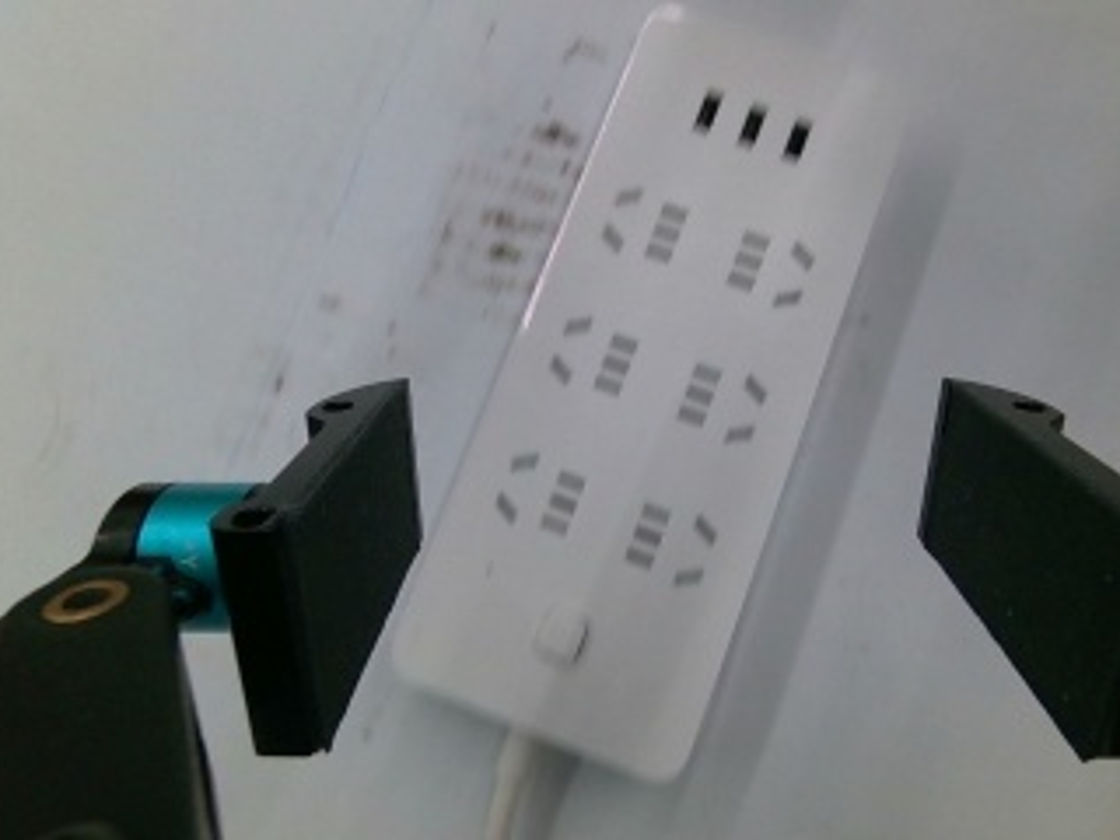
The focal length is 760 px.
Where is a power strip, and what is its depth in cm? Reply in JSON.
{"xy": [635, 404], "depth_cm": 21.6}
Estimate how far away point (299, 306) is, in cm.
25.5
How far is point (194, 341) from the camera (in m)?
0.255
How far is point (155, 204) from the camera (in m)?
0.263
